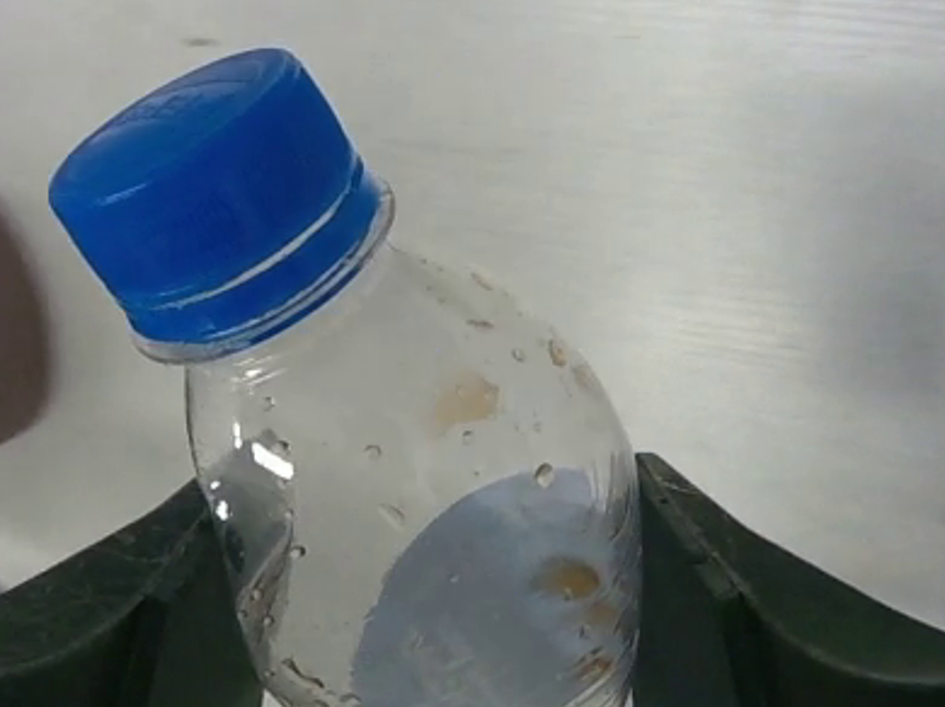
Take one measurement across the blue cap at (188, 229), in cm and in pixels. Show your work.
Actual size ~ 3.0 cm
Edges: (105, 285), (343, 127)
Size in pixels = sqrt((343 - 105)**2 + (285 - 127)**2) = 286 px
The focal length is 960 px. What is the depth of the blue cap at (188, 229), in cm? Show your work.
Distance from the camera = focal length * actual size / size in pixels = 960 * 3.0 / 286 = 10.1 cm
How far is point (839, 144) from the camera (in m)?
0.28
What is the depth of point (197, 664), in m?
0.10
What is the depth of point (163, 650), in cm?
8.7
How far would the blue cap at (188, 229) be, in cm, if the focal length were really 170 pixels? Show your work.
Distance from the camera = focal length * actual size / size in pixels = 170 * 3.0 / 286 = 1.8 cm
